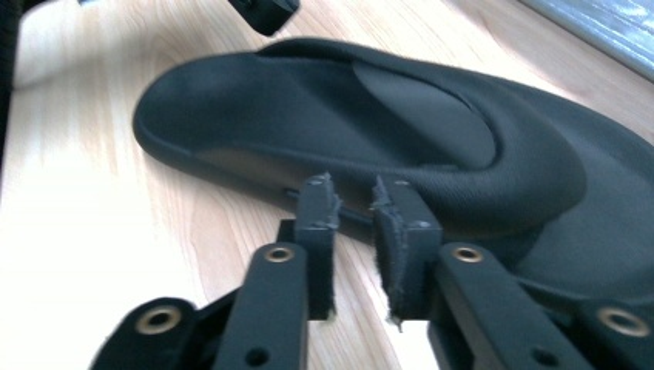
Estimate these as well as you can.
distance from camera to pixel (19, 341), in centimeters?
16.3 centimeters.
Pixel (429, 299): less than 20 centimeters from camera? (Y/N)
Y.
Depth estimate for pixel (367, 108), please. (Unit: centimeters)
16.8 centimeters.
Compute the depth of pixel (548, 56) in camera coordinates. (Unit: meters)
0.208 meters.
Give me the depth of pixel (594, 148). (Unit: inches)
5.7 inches.
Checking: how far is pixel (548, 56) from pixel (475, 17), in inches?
2.3 inches.
